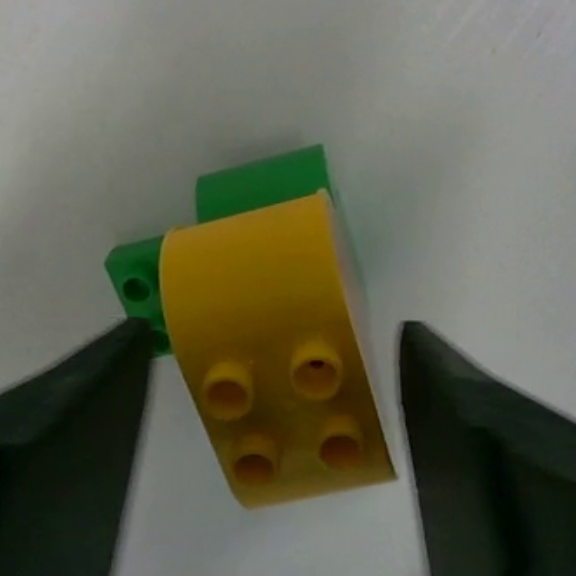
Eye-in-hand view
Q1. What distance separates the green lego at pixel <260, 188> from the yellow curved lego at pixel <279, 354>? A rough figure will do.
A1. 2 in

Q2. nearer the camera? the yellow curved lego at pixel <279, 354> or the green lego at pixel <260, 188>
A2. The yellow curved lego

Q3. How long is the yellow curved lego at pixel <279, 354>? A rough figure will do.
A3. 2 in

